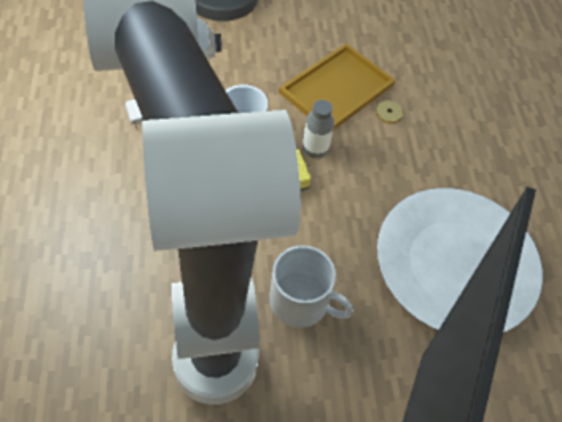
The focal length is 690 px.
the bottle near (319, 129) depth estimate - 1079 mm
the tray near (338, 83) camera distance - 1232 mm
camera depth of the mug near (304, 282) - 1017 mm
